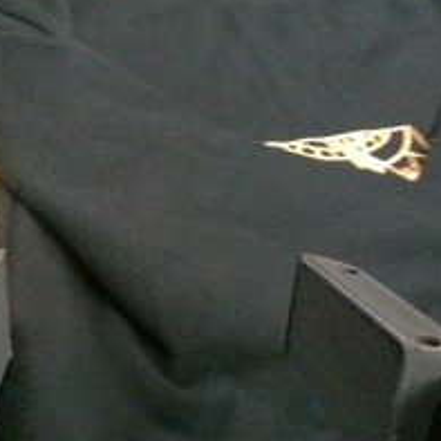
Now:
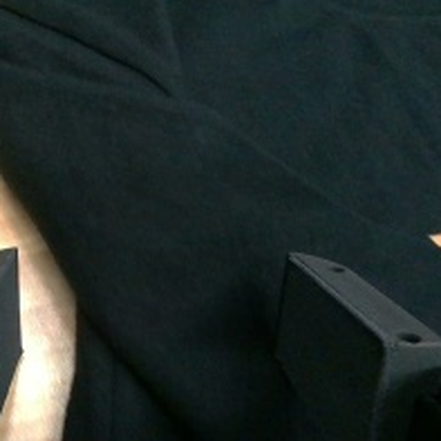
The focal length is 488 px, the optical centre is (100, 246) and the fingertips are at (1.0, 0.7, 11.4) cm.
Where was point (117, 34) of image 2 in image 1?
[21, 3]
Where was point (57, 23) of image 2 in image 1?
out of view
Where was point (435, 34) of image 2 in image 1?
[282, 11]
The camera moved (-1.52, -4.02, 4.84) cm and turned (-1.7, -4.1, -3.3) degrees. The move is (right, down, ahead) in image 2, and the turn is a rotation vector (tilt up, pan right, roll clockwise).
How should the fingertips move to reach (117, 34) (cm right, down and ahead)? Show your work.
Match in image 1: (21, 3)
Lens distortion: small
With the camera's turn undone = (21, 3) rotated by (1.7, 4.1, 3.3) degrees = (70, -16)
Shift in y = -16 − 34 = -50 px
Pixels from centre = -16 − 246 = -262 px
Depth = (focal length × move down − pixels from centre × move ahead) ÷ shift = (488 × (-4.02) − (-262) × 4.84) ÷ (-50) = (-1961.76 − (-1268.08)) ÷ (-50) = -693.68 ÷ (-50) = 13.9 cm
Right of the camera = (x − centre x) × depth ÷ focal length = (117 − 100) × 13.9 ÷ 488 = 0.5 cm
Down from the camera = (y − centre y) × depth ÷ focal length = (34 − 246) × 13.9 ÷ 488 = -6.0 cm
From the fingertips = (right, down, depth) − fingertips = (0.5, -6.0, 13.9) − (1.0, 0.7, 11.4) = (-0.5, -6.7, 2.5) cm
If I closed now, would that point be between the fingertips? no
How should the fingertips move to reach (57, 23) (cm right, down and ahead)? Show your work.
Match in image 1: out of view, so can't triangulate
Depth ≈ 14.2 cm
Right of the camera = (x − centre x) × depth ÷ focal length = (57 − 100) × 14.2 ÷ 488 = -1.3 cm
Down from the camera = (y − centre y) × depth ÷ focal length = (23 − 246) × 14.2 ÷ 488 = -6.5 cm
From the fingertips = (right, down, depth) − fingertips = (-1.3, -6.5, 14.2) − (1.0, 0.7, 11.4) = (-2.3, -7.2, 2.8) cm
If I closed now, would that point be between the fingertips? no
